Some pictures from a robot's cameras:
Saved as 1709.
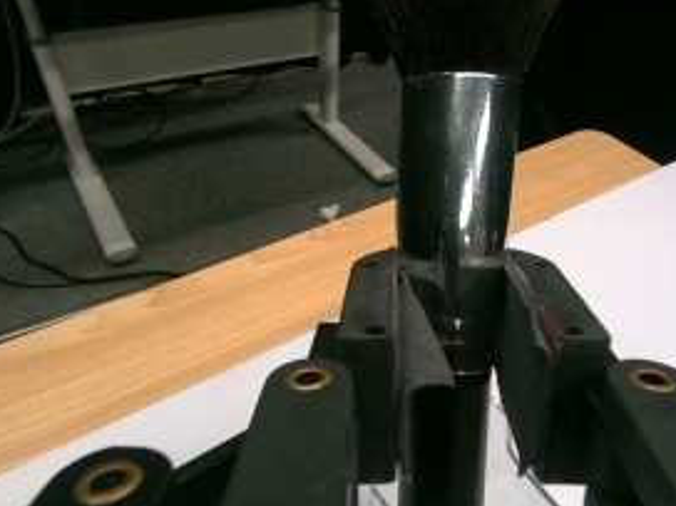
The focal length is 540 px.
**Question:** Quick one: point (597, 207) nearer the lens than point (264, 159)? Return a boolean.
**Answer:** true

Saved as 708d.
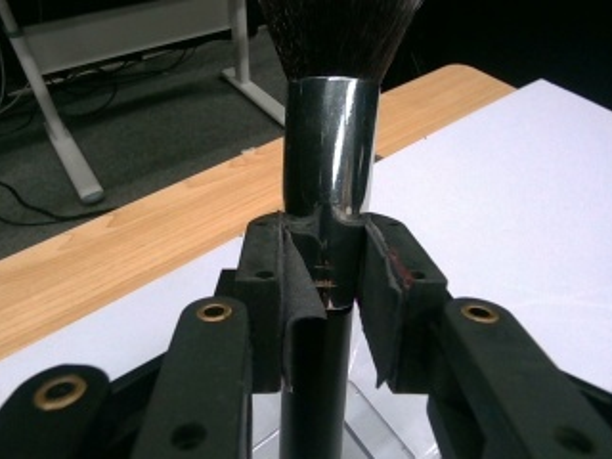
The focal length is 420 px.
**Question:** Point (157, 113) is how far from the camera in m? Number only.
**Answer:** 1.58

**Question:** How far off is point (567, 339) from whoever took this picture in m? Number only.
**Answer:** 0.26

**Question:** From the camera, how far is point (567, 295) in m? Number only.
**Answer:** 0.28

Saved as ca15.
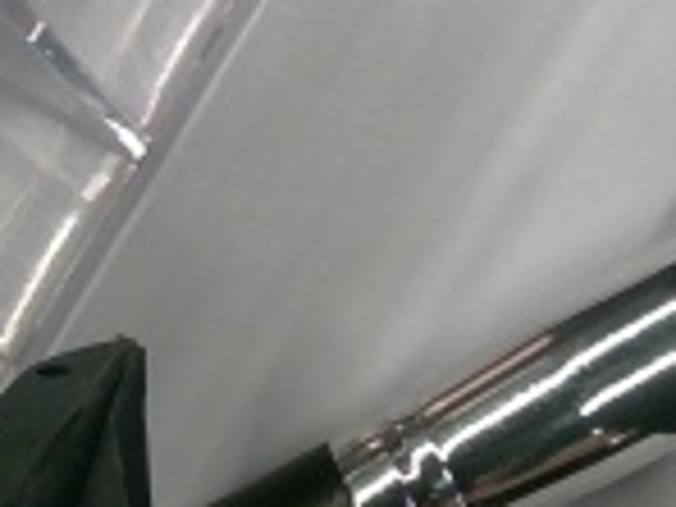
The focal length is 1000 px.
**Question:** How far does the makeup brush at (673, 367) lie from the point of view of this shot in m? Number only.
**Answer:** 0.10

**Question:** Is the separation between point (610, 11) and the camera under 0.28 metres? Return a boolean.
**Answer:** true

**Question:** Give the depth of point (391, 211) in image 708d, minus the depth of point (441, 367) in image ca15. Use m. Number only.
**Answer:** 0.21

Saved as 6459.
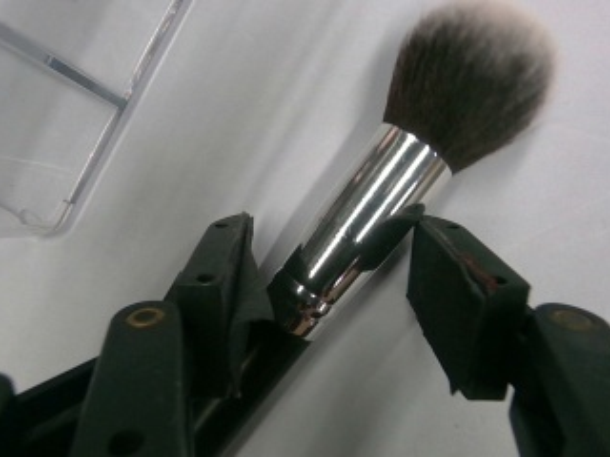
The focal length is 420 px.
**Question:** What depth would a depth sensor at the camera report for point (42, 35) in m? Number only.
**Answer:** 0.11

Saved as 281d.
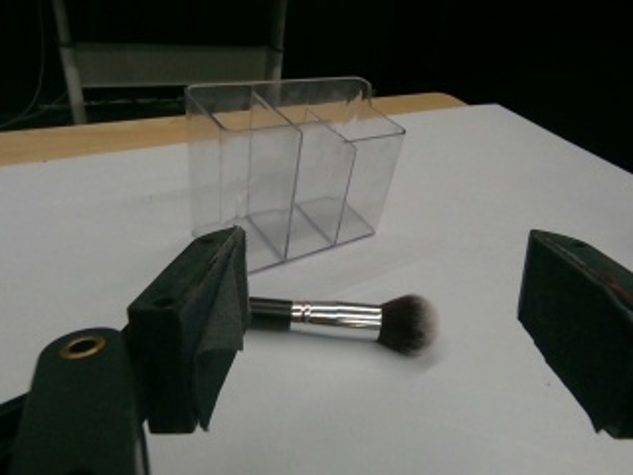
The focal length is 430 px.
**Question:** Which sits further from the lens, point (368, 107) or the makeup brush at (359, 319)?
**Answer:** point (368, 107)

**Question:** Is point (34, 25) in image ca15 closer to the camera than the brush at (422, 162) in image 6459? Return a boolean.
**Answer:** false

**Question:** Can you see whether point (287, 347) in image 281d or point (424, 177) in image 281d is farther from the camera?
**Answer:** point (424, 177) in image 281d

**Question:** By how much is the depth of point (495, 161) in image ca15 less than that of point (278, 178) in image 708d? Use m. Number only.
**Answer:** 0.26

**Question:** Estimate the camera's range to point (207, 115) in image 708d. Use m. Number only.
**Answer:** 1.58

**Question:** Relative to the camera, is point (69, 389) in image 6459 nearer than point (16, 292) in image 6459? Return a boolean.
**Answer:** true

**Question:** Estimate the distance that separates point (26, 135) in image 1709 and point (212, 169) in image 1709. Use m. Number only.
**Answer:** 0.60

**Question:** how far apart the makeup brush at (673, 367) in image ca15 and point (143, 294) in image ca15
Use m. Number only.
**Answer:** 0.06

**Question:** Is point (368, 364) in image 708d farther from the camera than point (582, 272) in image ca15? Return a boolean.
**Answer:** true

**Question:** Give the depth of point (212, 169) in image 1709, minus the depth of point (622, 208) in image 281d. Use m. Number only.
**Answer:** 1.19

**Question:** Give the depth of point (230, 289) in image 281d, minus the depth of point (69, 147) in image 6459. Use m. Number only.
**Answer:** -0.02

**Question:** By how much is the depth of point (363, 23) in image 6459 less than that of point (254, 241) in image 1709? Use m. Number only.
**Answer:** 1.29

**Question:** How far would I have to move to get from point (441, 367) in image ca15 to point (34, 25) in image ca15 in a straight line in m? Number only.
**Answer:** 0.07

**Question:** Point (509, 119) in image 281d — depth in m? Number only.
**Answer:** 0.60

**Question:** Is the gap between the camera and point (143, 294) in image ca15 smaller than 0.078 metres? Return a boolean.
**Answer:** false

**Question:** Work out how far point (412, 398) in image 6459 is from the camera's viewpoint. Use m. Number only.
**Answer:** 0.11

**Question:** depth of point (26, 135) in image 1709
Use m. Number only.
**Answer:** 1.74

